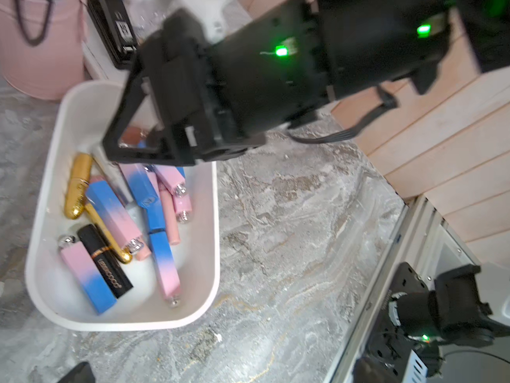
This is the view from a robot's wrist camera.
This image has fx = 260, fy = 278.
How far left or right of the fingertips is the storage box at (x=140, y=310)? Roughly is fine.
From here, 9 cm left.
How far does the hand have to reach forward to get level with the storage box? Roughly is fine.
15 cm.
